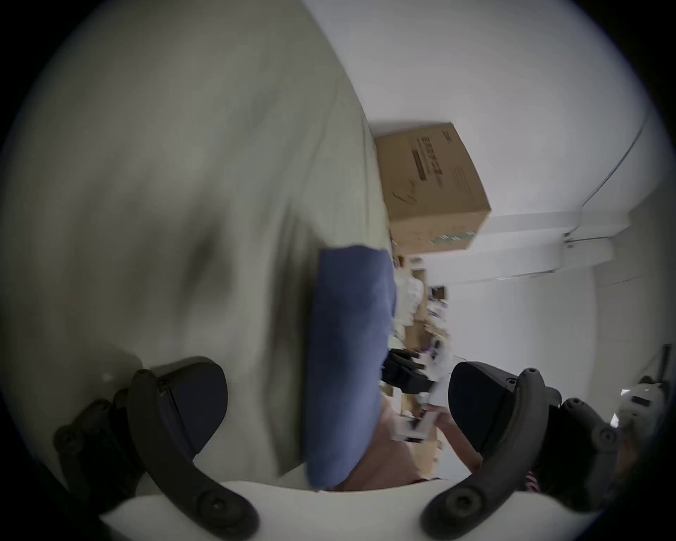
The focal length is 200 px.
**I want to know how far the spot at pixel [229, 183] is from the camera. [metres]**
Around 0.081 m.

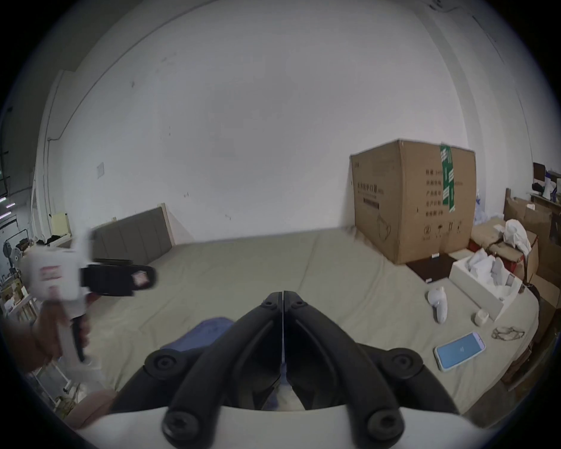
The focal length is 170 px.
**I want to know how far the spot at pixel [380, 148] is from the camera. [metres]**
Around 0.620 m.

